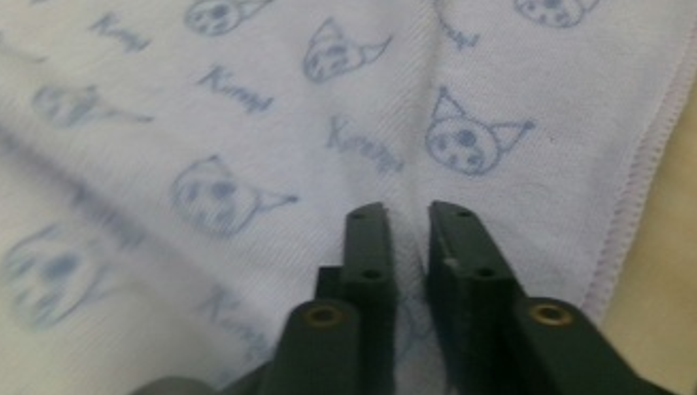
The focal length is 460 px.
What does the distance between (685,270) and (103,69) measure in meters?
0.203

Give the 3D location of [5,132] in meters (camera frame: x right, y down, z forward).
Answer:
(-0.127, -0.024, 0.176)

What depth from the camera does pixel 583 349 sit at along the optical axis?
0.191 feet

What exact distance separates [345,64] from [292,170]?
0.142 ft

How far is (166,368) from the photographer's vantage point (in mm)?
105

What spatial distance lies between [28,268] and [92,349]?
0.140 ft

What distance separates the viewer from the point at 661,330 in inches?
3.99

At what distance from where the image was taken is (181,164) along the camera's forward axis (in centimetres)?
14.7

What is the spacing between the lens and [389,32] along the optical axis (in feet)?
0.502

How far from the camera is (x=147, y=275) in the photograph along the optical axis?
12.6cm

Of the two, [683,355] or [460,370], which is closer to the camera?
[460,370]

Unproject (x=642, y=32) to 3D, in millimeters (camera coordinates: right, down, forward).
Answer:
(84, -47, 129)

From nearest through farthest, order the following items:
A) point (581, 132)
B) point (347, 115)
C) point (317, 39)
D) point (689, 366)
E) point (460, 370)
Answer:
point (460, 370)
point (689, 366)
point (581, 132)
point (347, 115)
point (317, 39)

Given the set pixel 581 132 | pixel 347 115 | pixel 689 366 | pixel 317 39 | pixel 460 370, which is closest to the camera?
pixel 460 370

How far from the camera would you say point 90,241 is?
0.140 meters

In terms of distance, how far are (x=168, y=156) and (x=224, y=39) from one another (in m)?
0.054

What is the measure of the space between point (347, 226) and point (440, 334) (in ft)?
0.092

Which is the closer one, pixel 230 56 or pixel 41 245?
pixel 41 245

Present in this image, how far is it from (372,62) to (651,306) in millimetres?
103

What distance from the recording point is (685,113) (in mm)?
111

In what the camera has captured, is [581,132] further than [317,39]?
No

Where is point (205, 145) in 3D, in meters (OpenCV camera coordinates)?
(-0.047, -0.017, 0.153)

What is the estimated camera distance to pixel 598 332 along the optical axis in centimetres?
6.2
